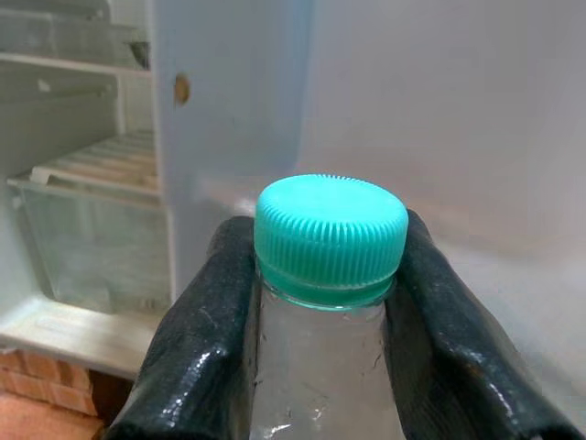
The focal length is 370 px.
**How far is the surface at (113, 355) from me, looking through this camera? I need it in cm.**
~56.0 cm

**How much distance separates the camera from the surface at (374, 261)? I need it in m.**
~0.064 m

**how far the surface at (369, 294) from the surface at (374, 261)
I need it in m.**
~0.007 m

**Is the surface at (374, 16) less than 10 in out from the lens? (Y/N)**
Y

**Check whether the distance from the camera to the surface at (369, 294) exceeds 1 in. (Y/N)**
Y

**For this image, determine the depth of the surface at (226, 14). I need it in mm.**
~187 mm

